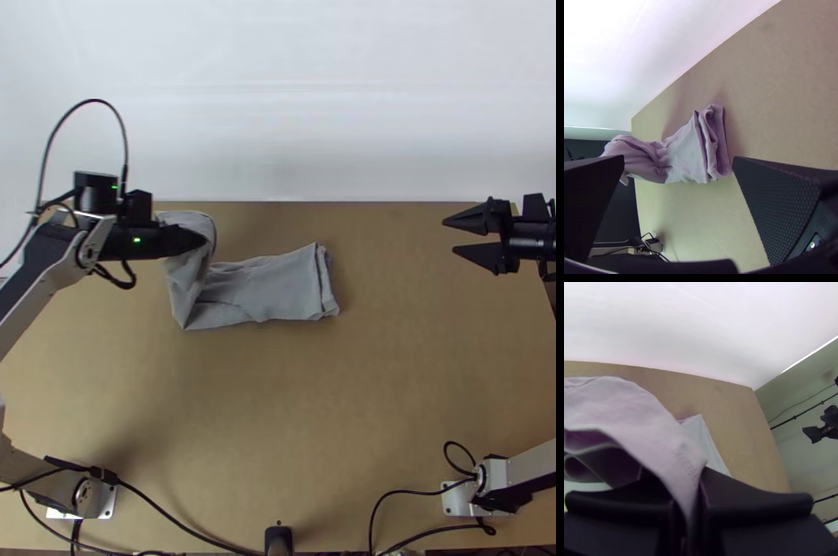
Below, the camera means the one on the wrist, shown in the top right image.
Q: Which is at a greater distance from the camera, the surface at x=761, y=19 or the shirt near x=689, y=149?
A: The shirt near x=689, y=149.
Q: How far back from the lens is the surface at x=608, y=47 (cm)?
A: 38.5 cm.
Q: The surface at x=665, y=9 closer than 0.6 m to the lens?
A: Yes.
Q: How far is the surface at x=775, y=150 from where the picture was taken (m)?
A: 0.306 m.
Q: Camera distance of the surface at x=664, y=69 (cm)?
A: 54.6 cm.
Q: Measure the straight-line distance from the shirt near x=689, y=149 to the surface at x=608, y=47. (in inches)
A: 14.5 in.
